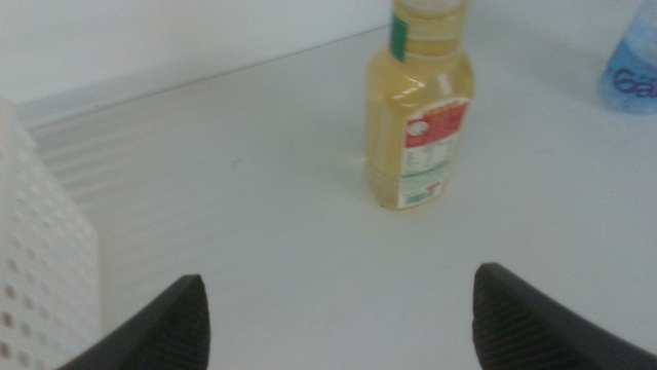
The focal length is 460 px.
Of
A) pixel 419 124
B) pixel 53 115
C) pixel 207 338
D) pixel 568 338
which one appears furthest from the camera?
pixel 53 115

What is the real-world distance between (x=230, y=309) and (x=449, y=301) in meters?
0.167

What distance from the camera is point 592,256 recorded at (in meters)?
0.360

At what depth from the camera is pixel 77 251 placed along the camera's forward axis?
1.115ft

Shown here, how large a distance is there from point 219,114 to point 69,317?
259 millimetres

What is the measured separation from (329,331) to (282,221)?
0.106 m

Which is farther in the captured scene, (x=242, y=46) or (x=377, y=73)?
(x=242, y=46)

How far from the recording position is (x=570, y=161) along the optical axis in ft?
1.368

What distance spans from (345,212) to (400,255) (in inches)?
2.46

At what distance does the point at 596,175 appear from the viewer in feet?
1.331

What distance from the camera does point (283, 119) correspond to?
18.99 inches

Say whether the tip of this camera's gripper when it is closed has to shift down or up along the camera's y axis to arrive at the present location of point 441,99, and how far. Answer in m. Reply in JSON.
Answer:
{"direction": "up", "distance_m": 0.080}

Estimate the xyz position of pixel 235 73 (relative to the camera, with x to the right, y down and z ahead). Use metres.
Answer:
(-0.106, -0.125, 0.526)

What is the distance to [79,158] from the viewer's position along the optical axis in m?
0.476

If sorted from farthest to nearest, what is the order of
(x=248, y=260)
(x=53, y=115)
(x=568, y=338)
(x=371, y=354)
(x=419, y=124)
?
(x=53, y=115)
(x=248, y=260)
(x=371, y=354)
(x=419, y=124)
(x=568, y=338)

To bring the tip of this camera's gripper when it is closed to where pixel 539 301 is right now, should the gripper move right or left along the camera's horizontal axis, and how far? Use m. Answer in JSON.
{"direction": "right", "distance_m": 0.039}

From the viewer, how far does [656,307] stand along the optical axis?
33.1 cm

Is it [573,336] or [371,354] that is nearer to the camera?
[573,336]

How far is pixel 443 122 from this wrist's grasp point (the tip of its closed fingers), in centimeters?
19.4

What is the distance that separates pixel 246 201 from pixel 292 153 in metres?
0.068

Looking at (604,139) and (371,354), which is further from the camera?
(604,139)

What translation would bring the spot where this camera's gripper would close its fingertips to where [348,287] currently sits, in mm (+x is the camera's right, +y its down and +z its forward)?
(11, 49, 243)

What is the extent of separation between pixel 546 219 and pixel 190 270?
0.296 meters

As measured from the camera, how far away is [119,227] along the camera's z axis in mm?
419

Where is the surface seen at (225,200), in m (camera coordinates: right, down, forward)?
(-0.095, 0.015, 0.425)

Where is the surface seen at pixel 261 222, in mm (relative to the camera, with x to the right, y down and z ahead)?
(-60, 34, 407)

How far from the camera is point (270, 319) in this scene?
353 millimetres
